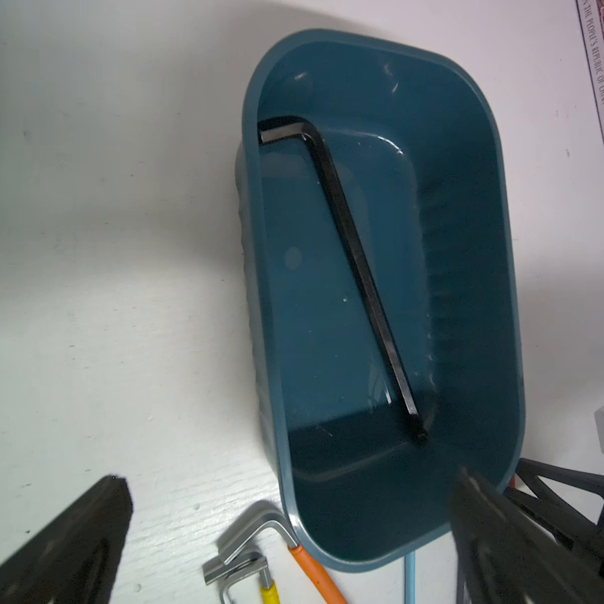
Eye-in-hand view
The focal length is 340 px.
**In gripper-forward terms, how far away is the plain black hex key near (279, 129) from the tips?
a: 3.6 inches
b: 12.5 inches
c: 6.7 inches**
c

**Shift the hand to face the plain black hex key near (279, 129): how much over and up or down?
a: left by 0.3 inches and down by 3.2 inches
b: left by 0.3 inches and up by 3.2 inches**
b

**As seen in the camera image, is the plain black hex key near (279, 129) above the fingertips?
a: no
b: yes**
b

